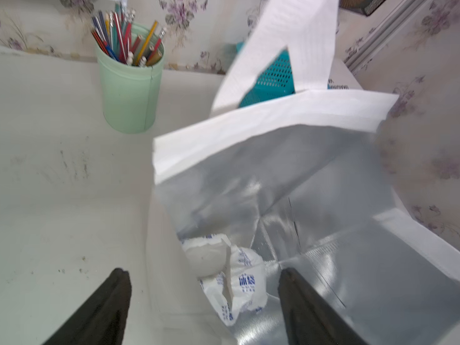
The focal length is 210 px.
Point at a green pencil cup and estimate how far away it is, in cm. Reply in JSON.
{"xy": [130, 84], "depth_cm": 32.9}
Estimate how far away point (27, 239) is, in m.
0.303
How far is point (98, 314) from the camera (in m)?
0.069
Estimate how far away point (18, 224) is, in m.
0.307
